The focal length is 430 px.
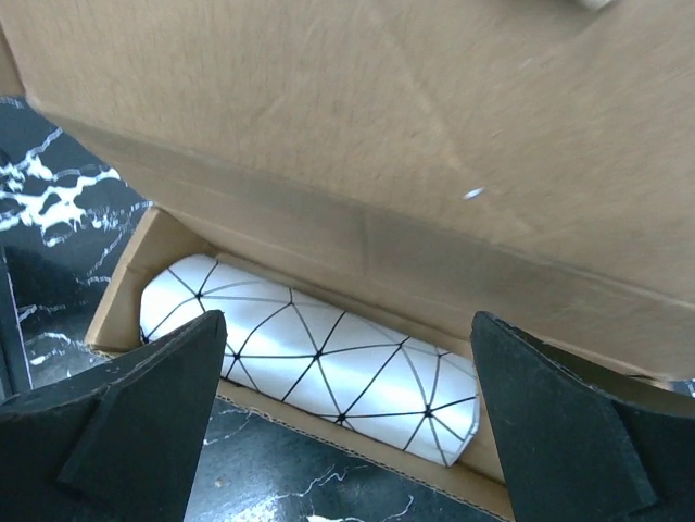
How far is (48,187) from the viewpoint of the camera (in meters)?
0.276

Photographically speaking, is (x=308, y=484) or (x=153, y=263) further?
(x=308, y=484)

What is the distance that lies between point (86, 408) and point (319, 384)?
127mm

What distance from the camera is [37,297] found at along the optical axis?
0.829 feet

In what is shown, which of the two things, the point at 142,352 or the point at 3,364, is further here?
the point at 3,364

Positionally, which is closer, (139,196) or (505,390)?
(505,390)

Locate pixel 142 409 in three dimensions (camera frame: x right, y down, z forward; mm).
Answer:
(-45, 31, 91)

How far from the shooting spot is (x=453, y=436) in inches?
7.37

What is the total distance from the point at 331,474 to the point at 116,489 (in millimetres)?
178

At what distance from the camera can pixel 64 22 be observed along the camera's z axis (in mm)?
96

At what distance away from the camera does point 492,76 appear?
0.077 m

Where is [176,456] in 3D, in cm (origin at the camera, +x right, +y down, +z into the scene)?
(-4.4, 4.8, 10.7)

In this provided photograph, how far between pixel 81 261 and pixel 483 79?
269 millimetres

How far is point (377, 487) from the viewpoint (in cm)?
23.9

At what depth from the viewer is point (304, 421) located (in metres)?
0.196

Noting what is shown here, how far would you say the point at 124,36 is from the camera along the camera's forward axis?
0.308ft

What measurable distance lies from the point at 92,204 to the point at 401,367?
0.738ft

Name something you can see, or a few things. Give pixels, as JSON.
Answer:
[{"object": "express box", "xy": [380, 131]}]
